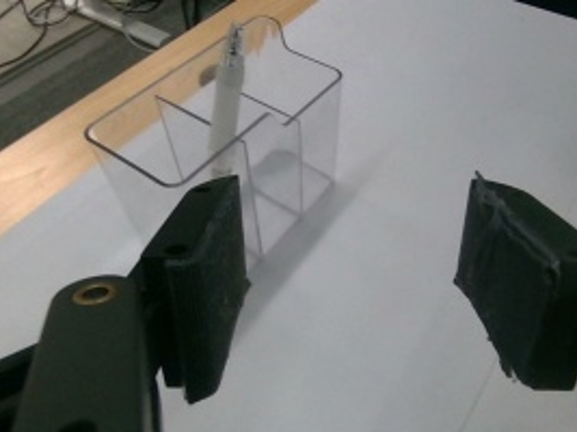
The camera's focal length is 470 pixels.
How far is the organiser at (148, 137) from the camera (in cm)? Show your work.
Physical size ≈ 13.0 cm
Opposite edges: (133, 219), (340, 86)
Size in pixels = √((340 − 133)² + (219 − 86)²) = 246 px
Depth = focal length × physical size / size in pixels = 470 × 13.0 / 246 = 24.8 cm
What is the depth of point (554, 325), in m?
0.084
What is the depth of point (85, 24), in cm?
162.2
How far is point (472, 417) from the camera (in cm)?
23.7
